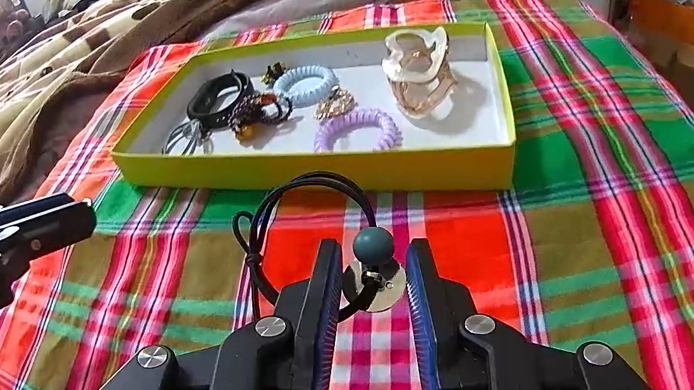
After turning this image 90 degrees to the left, is the plaid cloth seen at (x=627, y=236) in the bottom or top half? top
If a grayscale depth render shows close things white and distant things black, which would be whiter, the teal bead seen at (x=374, y=244) or the lilac spiral hair coil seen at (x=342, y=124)? the teal bead
Someone says the lilac spiral hair coil is farther from the camera than the teal bead seen at (x=374, y=244). Are they right? yes
